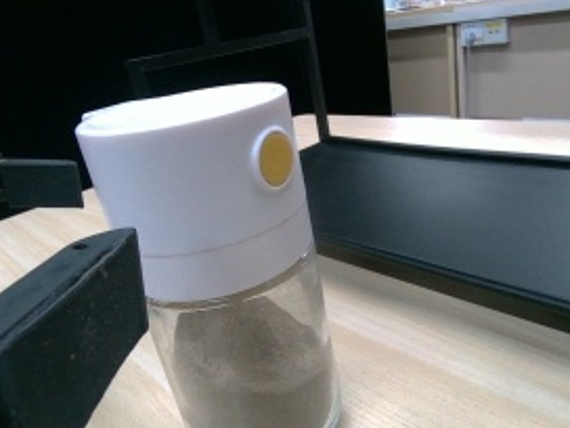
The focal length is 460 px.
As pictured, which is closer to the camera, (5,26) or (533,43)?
(5,26)

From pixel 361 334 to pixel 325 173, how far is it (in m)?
0.22

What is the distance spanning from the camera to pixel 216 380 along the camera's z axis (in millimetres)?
131

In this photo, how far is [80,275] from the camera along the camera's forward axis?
7.2 centimetres

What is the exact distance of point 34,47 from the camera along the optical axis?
1.21 m

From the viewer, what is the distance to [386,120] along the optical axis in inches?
25.41

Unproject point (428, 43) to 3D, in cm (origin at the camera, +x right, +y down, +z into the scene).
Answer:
(54.8, -65.0, 168.9)

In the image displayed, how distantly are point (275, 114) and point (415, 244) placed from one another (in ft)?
0.60

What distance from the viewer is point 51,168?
25.0 cm

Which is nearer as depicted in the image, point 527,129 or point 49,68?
point 527,129

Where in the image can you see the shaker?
[227,296]

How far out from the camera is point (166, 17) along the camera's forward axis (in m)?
1.44

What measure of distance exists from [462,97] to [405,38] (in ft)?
1.07

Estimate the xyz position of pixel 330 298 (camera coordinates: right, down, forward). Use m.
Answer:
(0.026, 0.047, 0.252)

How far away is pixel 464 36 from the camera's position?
5.122 feet

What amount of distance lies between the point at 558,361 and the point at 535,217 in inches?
4.64

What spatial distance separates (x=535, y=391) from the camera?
6.52 inches

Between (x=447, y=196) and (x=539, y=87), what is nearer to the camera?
(x=447, y=196)
